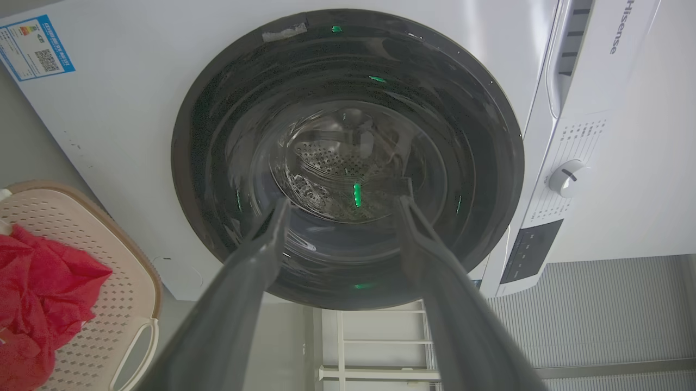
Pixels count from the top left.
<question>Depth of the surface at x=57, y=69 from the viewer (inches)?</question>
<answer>13.7 in</answer>
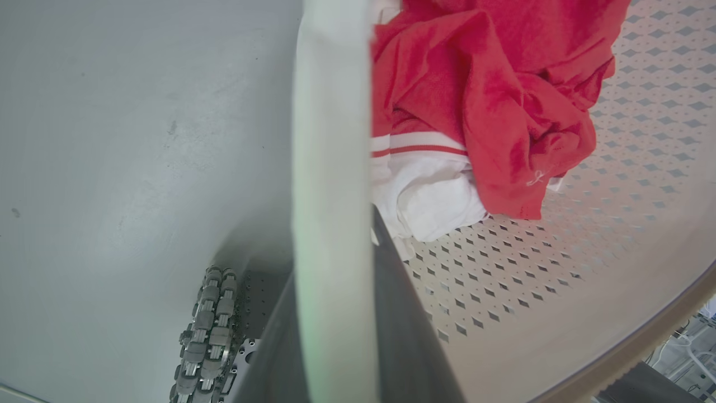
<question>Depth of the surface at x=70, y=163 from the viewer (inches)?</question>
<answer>13.7 in</answer>
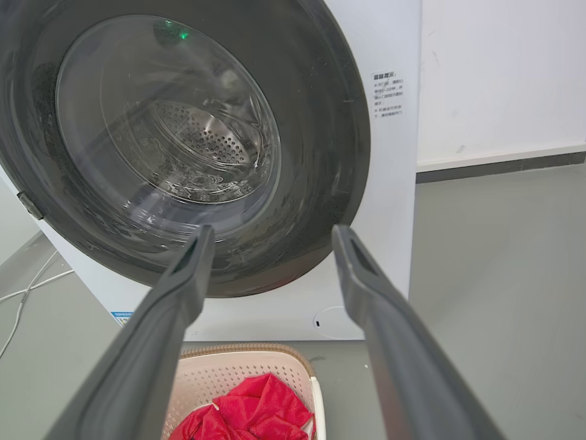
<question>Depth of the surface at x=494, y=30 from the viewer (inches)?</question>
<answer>30.8 in</answer>
